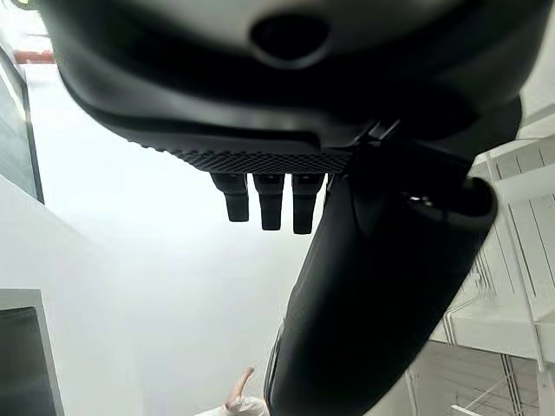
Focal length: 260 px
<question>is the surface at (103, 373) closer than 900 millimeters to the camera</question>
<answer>yes</answer>
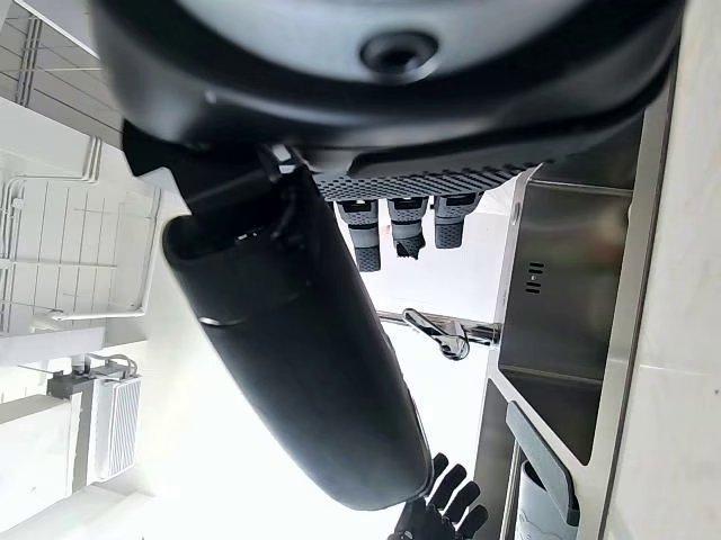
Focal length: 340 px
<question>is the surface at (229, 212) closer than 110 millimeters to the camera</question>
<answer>yes</answer>
